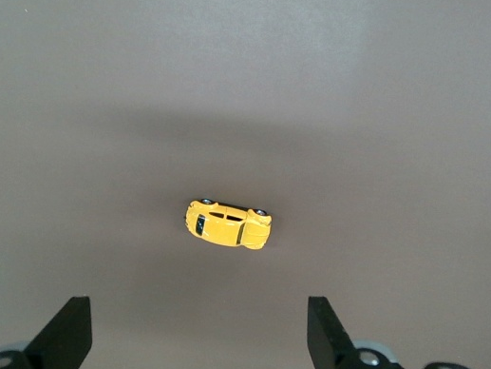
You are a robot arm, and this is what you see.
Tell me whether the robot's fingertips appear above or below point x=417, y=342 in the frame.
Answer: Above
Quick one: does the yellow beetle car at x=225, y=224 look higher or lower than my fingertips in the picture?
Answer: Higher
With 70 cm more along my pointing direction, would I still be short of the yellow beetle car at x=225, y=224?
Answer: No
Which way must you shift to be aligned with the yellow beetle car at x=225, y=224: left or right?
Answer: Right
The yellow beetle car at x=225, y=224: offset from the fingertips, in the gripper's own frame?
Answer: Right: 1.2 cm; down: 3.2 cm; forward: 26.7 cm
